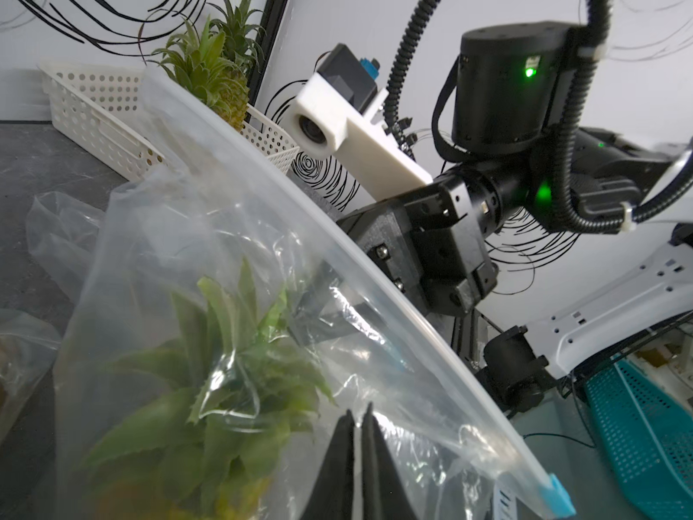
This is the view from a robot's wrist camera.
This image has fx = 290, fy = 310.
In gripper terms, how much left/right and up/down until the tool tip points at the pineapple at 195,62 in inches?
Left 7.8 inches, up 5.3 inches.
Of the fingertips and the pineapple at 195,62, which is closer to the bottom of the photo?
The fingertips.
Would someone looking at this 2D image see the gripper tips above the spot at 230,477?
Yes.
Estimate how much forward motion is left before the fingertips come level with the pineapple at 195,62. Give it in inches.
14.4 inches.
